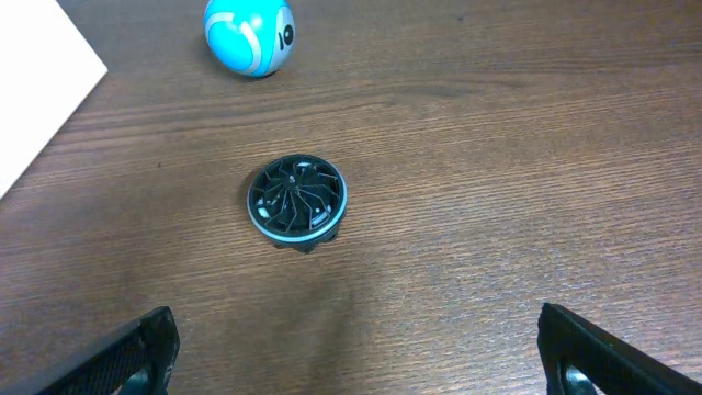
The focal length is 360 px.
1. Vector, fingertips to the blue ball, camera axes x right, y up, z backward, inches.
-2.4, 5.5, -4.9
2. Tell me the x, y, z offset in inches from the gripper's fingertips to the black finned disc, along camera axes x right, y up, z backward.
-1.0, 1.2, -3.5
